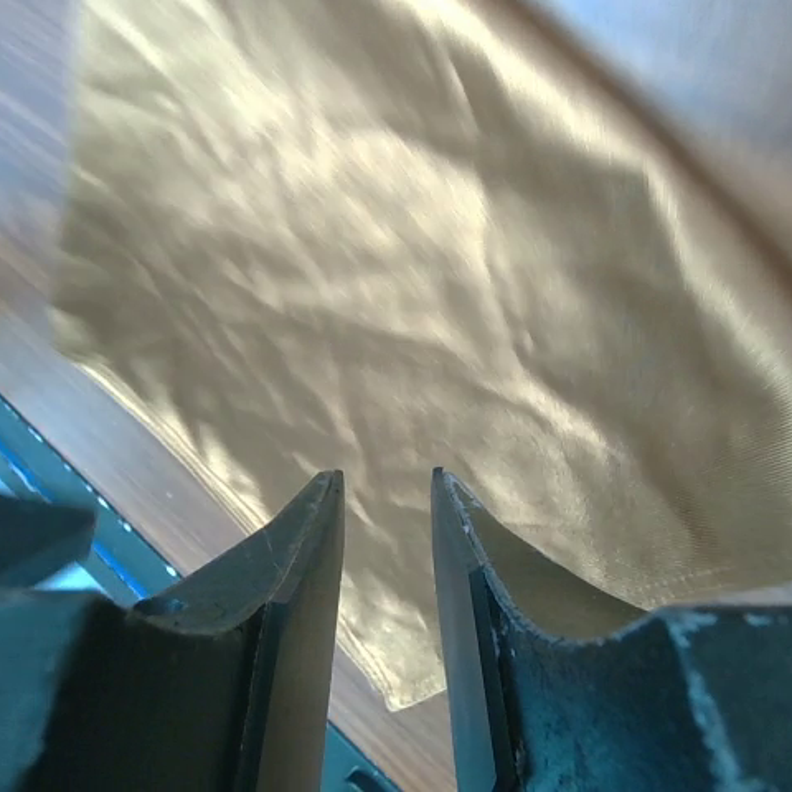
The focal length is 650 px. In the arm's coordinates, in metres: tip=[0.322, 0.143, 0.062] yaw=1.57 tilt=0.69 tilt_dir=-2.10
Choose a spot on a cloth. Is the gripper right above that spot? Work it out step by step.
Cloth: pixel (380, 243)
Where the gripper would land: (489, 392)
Gap right in the picture ≈ -0.038 m
Gap up in the picture ≈ 0.037 m
Picture right, in the arm's axes = (cos(yaw), sin(yaw)) = (cos(1.57), sin(1.57)) = (0.001, 1.000)
Picture up, in the arm's axes = (-sin(yaw), cos(yaw)) = (-1.000, 0.001)
Move = gap right * picture right + gap up * picture up = -0.038 * (0.001, 1.000) + 0.037 * (-1.000, 0.001) = (-0.037, -0.038) m
Target = tip + move = (0.322, 0.143) + (-0.037, -0.038) = (0.285, 0.105) m
Length of the move = sqrt((-0.037)^2 + (-0.038)^2) = 0.053 m
Lined up (within 0.02 m)? 0.053 >= 0.02, so no
